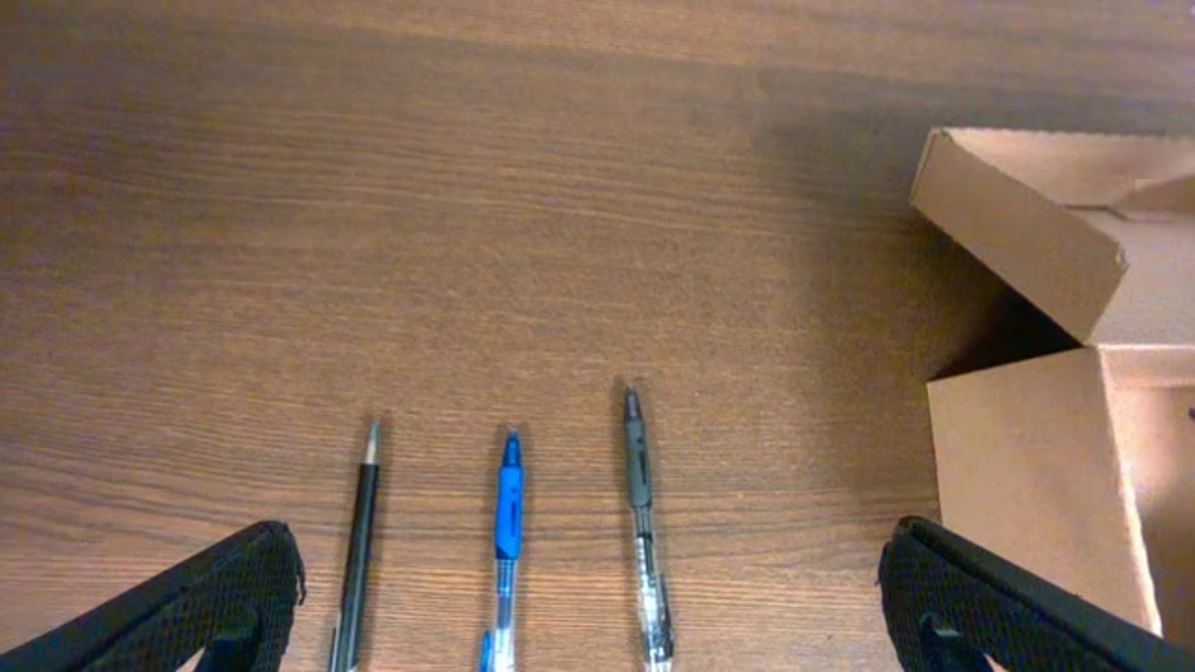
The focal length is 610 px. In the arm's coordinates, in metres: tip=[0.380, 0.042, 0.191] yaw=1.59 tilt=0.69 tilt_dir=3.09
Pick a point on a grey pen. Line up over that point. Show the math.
Grey pen: pixel (658, 633)
Where the gripper would land: (570, 506)
Error right in the image ≈ 0.041 m
Error up in the image ≈ -0.056 m
Image right, in the arm's axes = (cos(yaw), sin(yaw)) = (cos(1.59), sin(1.59)) = (-0.019, 1.000)
Image up, in the arm's axes = (-sin(yaw), cos(yaw)) = (-1.000, -0.019)
Move = error right × image right + error up × image up = 0.041 × (-0.019, 1.000) + (-0.056) × (-1.000, -0.019) = (0.055, 0.042) m
Target = tip + move = (0.380, 0.042) + (0.055, 0.042) = (0.435, 0.084) m
Distance to move = √(0.055² + 0.042²) = 0.069 m
Lined up before the move (within 0.02 m)? 0.069 ≥ 0.02, so no
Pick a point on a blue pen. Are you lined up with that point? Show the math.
Blue pen: pixel (508, 514)
Where the gripper would land: (570, 506)
Error right in the image ≈ -0.028 m
Error up in the image ≈ -0.003 m
Image right, in the arm's axes = (cos(yaw), sin(yaw)) = (cos(1.59), sin(1.59)) = (-0.019, 1.000)
Image up, in the arm's axes = (-sin(yaw), cos(yaw)) = (-1.000, -0.019)
Move = error right × image right + error up × image up = -0.028 × (-0.019, 1.000) + (-0.003) × (-1.000, -0.019) = (0.004, -0.028) m
Target = tip + move = (0.380, 0.042) + (0.004, -0.028) = (0.384, 0.014) m
Distance to move = √(0.004² + (-0.028)²) = 0.028 m
Lined up (within 0.02 m)? 0.028 ≥ 0.02, so no
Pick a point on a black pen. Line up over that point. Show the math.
Black pen: pixel (346, 637)
Where the gripper would land: (570, 506)
Error right in the image ≈ -0.097 m
Error up in the image ≈ -0.057 m
Image right, in the arm's axes = (cos(yaw), sin(yaw)) = (cos(1.59), sin(1.59)) = (-0.019, 1.000)
Image up, in the arm's axes = (-sin(yaw), cos(yaw)) = (-1.000, -0.019)
Move = error right × image right + error up × image up = -0.097 × (-0.019, 1.000) + (-0.057) × (-1.000, -0.019) = (0.059, -0.096) m
Target = tip + move = (0.380, 0.042) + (0.059, -0.096) = (0.439, -0.054) m
Distance to move = √(0.059² + (-0.096)²) = 0.113 m
Lined up before the move (within 0.02 m)? 0.113 ≥ 0.02, so no
